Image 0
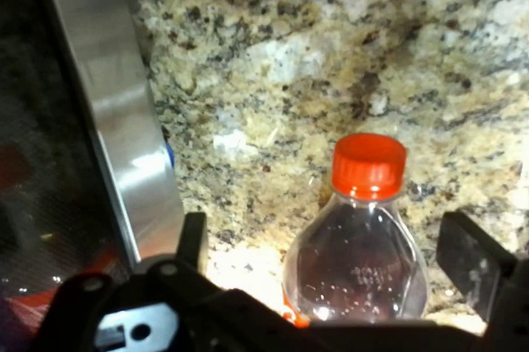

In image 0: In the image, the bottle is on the right.
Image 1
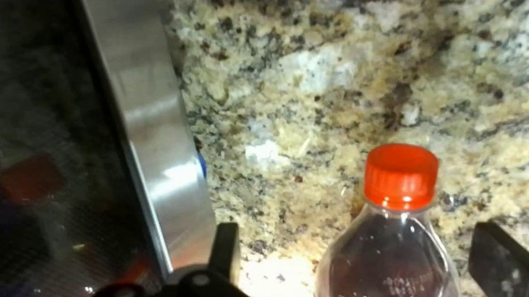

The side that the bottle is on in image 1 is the right.
